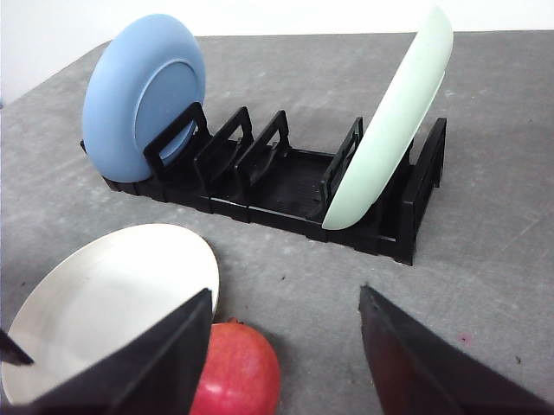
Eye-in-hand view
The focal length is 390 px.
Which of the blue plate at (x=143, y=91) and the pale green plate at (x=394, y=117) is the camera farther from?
the blue plate

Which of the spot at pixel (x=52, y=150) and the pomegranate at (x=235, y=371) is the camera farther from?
the spot at pixel (x=52, y=150)

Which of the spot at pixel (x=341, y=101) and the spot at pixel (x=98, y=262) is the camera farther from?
the spot at pixel (x=341, y=101)

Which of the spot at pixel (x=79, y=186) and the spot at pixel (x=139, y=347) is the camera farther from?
the spot at pixel (x=79, y=186)

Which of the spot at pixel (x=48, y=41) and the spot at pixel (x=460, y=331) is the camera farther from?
the spot at pixel (x=48, y=41)

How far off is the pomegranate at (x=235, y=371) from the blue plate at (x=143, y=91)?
29 cm

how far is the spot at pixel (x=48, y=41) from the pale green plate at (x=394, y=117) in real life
106 cm

